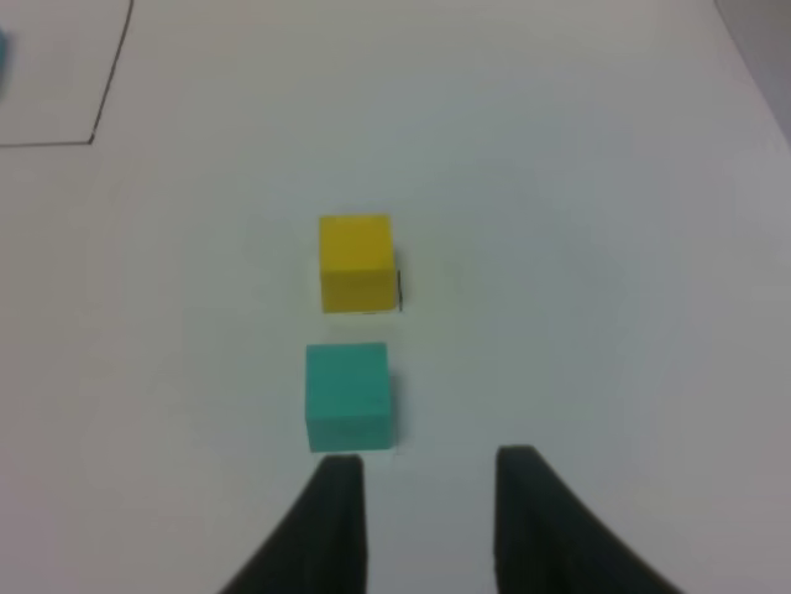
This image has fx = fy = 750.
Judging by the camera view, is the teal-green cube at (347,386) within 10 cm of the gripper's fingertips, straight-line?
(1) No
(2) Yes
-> 1
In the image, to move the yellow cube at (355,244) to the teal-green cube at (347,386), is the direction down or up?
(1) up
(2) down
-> 2
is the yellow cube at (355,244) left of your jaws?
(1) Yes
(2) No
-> 1
